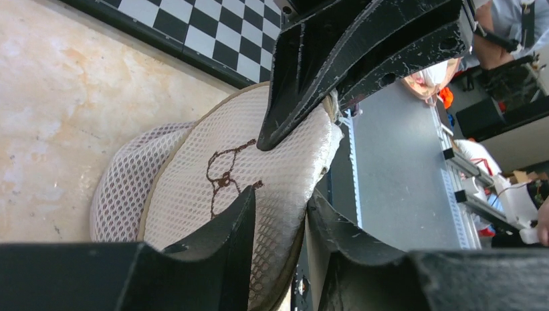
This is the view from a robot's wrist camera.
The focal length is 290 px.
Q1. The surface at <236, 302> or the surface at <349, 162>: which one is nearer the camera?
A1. the surface at <236, 302>

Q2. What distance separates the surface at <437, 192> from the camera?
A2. 658mm

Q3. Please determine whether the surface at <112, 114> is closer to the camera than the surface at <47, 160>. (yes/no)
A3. no

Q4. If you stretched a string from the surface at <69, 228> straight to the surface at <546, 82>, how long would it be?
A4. 6694mm

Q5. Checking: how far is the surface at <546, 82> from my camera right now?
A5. 4743mm

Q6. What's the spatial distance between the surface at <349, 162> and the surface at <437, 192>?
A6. 317mm

